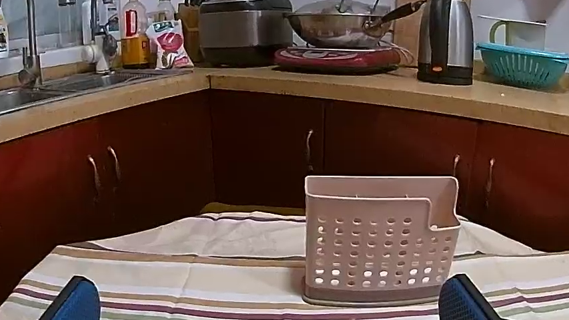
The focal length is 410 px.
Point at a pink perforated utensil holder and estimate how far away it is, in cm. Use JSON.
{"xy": [383, 239], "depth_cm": 44.4}
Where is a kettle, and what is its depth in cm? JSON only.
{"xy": [445, 37], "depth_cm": 88.7}
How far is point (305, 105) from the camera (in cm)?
99.1
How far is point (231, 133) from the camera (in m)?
1.15
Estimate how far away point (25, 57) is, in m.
1.03
